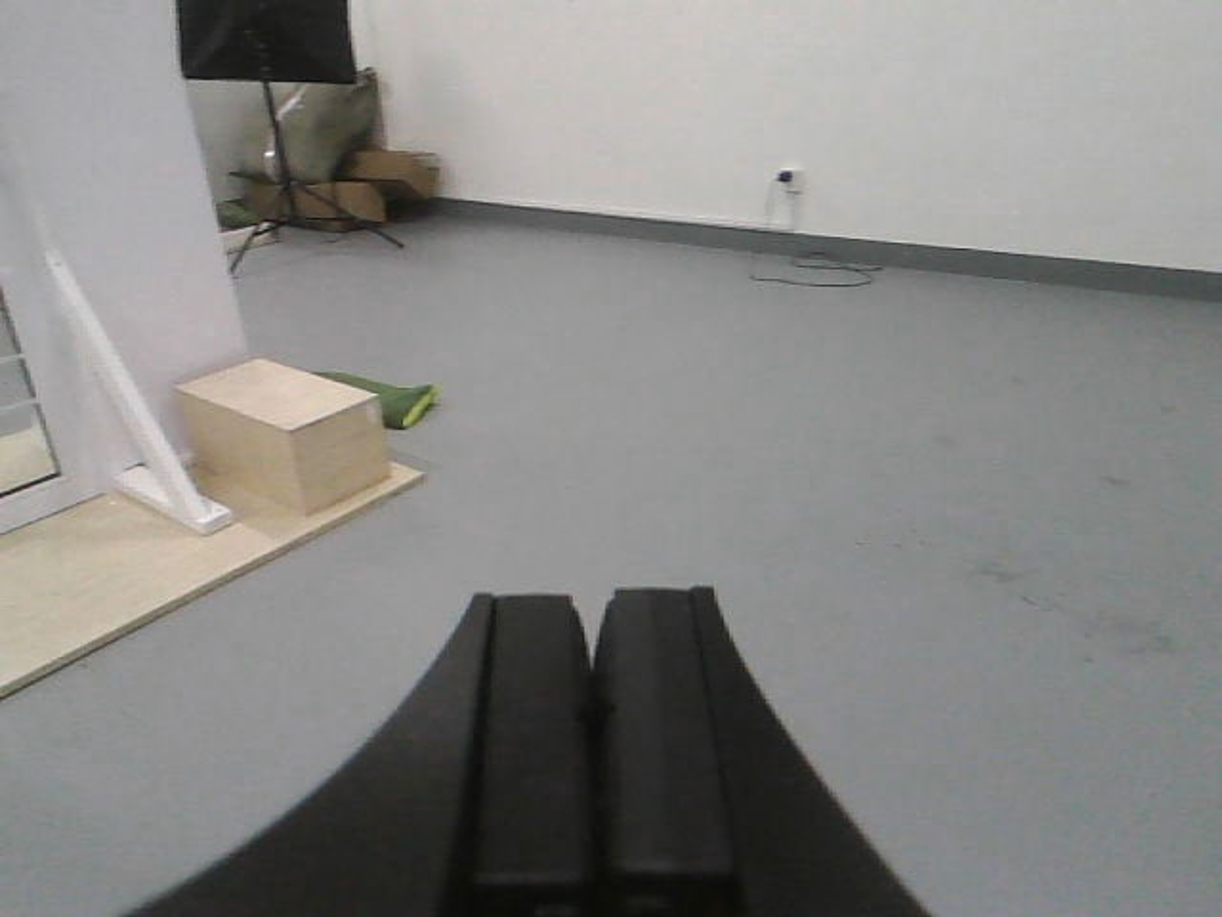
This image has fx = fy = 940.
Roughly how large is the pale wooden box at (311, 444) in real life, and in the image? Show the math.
True span ≈ 52.5 cm
Edges: (181, 403), (388, 469)
Apparent span = √((388 − 181)² + (469 − 403)²) = 217 px
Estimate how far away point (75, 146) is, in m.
2.000
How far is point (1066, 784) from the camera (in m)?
1.260
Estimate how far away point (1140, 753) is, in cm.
129.9
